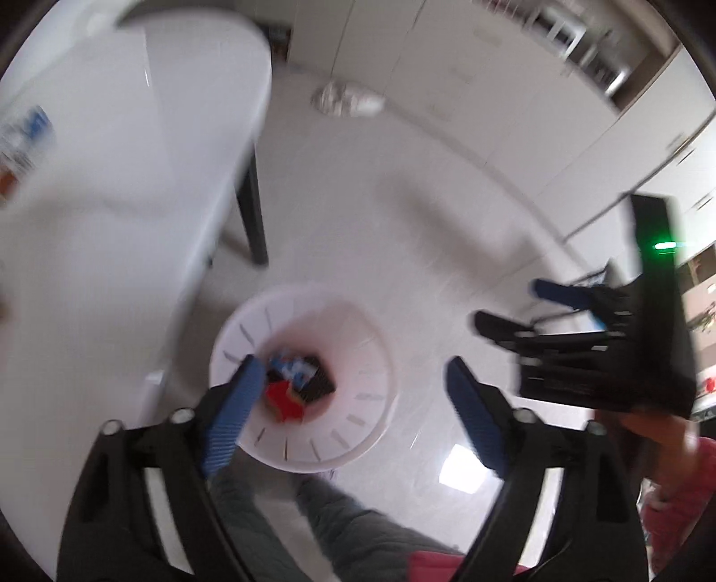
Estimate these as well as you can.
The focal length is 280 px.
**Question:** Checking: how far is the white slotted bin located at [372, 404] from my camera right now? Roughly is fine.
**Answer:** 37 centimetres

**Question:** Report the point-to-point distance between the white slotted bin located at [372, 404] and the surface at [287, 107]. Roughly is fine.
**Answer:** 152 centimetres

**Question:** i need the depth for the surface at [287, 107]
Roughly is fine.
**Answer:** 124 centimetres

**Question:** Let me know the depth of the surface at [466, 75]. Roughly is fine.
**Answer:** 104 centimetres

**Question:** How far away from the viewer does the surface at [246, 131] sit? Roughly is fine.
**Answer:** 18 centimetres

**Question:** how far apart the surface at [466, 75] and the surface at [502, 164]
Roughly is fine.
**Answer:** 59 centimetres

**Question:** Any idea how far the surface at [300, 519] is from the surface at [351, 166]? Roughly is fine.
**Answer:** 141 centimetres

